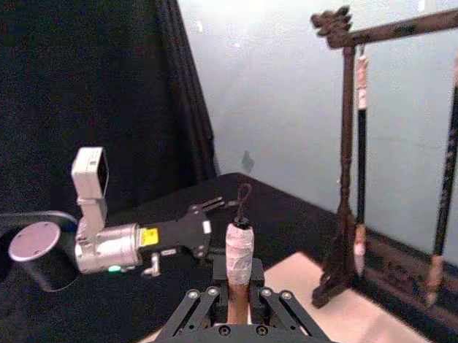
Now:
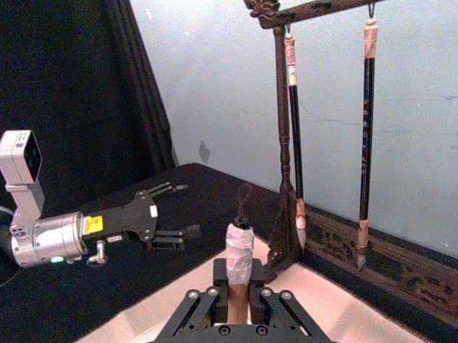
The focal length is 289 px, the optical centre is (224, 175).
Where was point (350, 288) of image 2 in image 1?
[411, 322]
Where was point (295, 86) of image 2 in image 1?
[365, 109]
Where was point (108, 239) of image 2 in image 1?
[162, 252]
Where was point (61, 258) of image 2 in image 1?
[118, 268]
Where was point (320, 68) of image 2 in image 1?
[382, 84]
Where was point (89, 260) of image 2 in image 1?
[144, 272]
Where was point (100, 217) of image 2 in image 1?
[155, 230]
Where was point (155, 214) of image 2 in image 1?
[208, 231]
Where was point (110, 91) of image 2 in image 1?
[158, 100]
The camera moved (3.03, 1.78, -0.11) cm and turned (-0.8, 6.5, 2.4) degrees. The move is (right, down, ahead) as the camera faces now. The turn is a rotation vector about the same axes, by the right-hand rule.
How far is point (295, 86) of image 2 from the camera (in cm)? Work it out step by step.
Same point in image 1: (365, 109)
Lens distortion: small
Corrected for the turn = (365, 109) rotated by (0.8, -6.5, -2.4) degrees = (324, 103)
Shift in x = 324 − 295 = 29 px
Pixels from centre = 324 − 224 = 100 px
Depth = (focal length × move right − pixels from centre × move ahead) ÷ shift = (289 × 3.03 − 100 × (-0.11)) ÷ 29 = (875.67 − (-11)) ÷ 29 = 886.67 ÷ 29 = 30.6 cm
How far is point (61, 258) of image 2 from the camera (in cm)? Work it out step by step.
Same point in image 1: (118, 268)
Lens distortion: small
Corrected for the turn = (118, 268) rotated by (0.8, -6.5, -2.4) degrees = (84, 273)
Shift in x = 84 − 61 = 23 px
Pixels from centre = 84 − 224 = -140 px
Depth = (focal length × move right − pixels from centre × move ahead) ÷ shift = (289 × 3.03 − (-140) × (-0.11)) ÷ 23 = (875.67 − 15.4) ÷ 23 = 860.27 ÷ 23 = 37.4 cm
